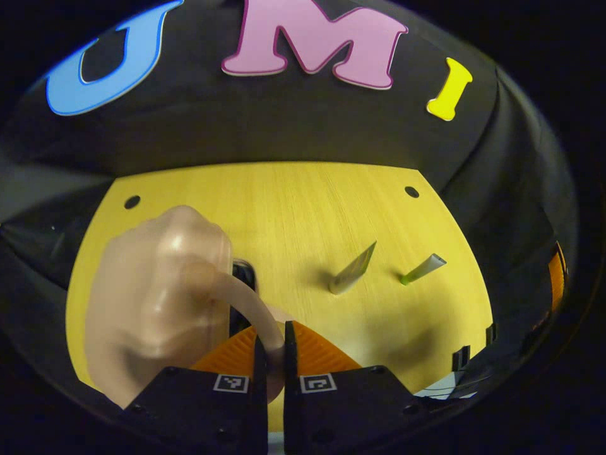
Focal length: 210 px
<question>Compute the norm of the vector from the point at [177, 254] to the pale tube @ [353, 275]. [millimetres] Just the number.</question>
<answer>245</answer>
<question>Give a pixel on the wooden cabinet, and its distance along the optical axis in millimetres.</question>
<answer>Not in view.</answer>
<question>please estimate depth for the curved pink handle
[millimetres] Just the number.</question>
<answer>110</answer>
